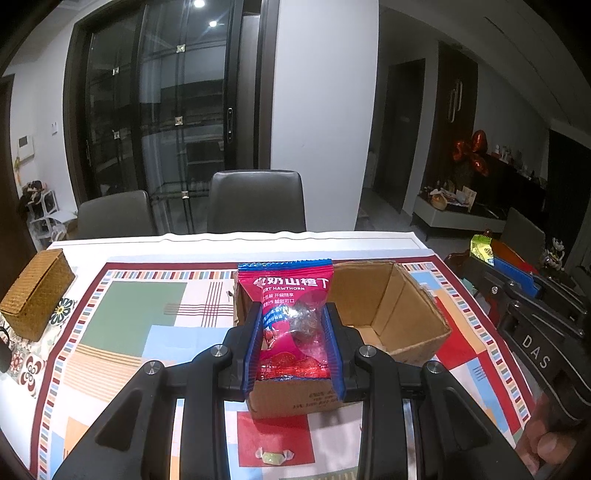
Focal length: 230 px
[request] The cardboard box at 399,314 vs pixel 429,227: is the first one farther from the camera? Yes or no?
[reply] No
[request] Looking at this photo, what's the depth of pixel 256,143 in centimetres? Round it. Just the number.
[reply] 120
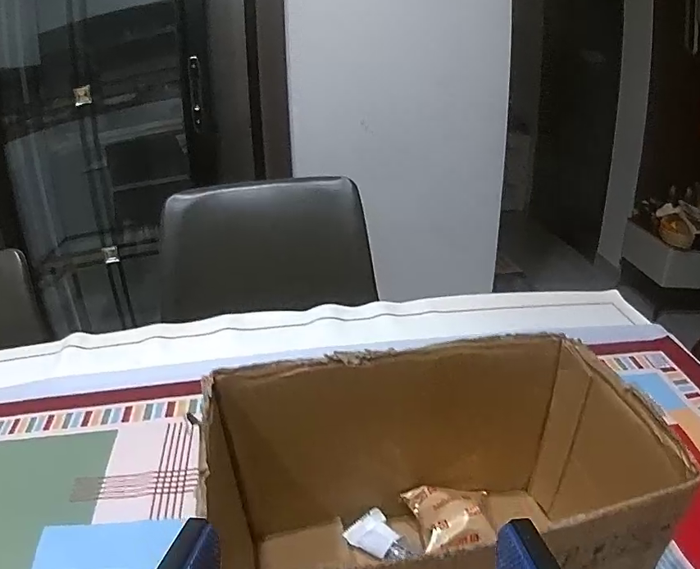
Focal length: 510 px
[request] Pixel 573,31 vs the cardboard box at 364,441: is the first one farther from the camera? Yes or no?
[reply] Yes
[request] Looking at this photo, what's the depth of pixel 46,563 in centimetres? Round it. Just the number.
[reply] 30
